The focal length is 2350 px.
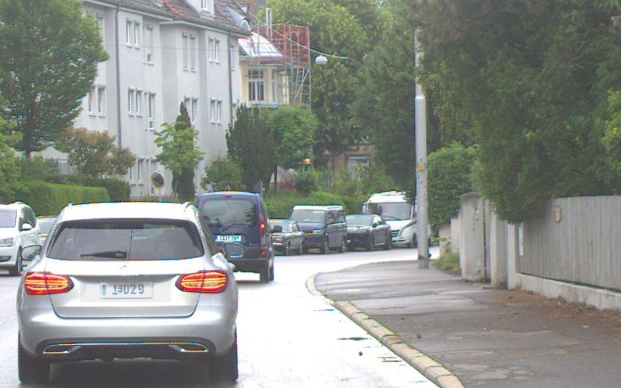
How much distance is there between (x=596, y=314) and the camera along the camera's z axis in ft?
87.3

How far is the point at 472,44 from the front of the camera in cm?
2680

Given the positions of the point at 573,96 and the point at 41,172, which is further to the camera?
the point at 41,172

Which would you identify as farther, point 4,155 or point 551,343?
point 4,155

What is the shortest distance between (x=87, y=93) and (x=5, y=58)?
11.3 feet

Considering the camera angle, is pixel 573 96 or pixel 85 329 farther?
pixel 573 96

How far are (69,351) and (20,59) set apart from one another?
60630mm

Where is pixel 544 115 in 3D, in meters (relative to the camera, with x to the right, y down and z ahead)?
(2.95, -0.99, 29.82)

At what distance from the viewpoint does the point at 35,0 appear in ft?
253

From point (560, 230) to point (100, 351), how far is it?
45.2 ft

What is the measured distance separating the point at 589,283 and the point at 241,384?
37.3ft

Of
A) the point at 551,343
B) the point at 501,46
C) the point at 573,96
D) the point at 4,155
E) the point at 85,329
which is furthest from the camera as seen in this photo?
the point at 4,155

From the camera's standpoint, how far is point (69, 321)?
1766cm

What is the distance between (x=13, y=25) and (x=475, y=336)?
2167 inches

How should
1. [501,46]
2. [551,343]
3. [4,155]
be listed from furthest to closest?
[4,155]
[501,46]
[551,343]

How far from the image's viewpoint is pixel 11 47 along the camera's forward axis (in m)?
77.6

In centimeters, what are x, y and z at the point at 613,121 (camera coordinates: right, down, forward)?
(327, -78, 2562)

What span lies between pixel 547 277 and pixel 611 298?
516 cm

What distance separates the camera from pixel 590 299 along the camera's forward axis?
28.0m

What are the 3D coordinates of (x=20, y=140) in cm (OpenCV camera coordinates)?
(-918, -169, 7422)

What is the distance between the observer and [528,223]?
31393 millimetres

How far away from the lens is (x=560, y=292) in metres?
30.3

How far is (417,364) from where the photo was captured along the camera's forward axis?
71.2ft
